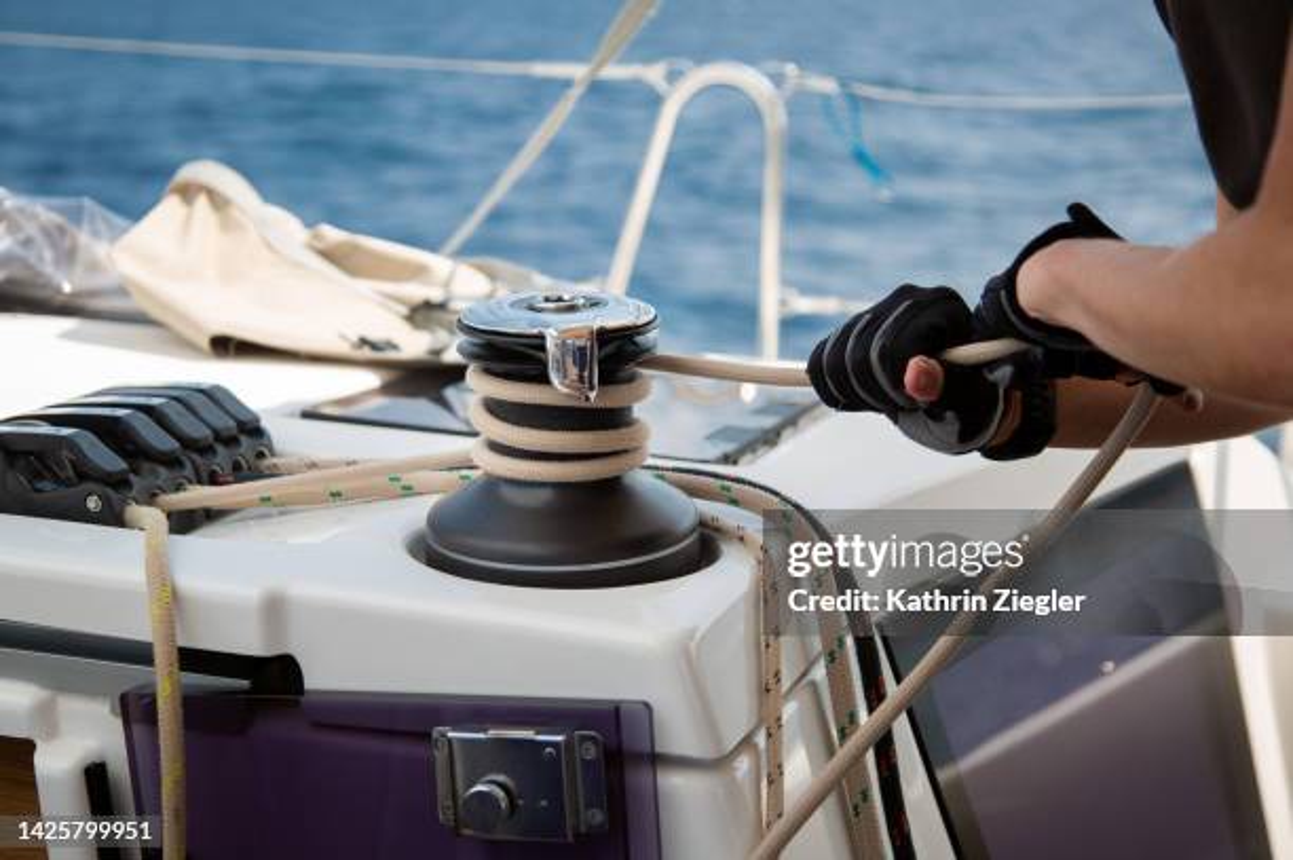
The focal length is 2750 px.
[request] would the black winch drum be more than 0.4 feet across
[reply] yep
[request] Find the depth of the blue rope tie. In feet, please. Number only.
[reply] 9.2
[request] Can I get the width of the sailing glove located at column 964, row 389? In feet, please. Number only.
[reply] 0.3
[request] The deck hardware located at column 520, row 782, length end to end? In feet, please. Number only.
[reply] 0.3
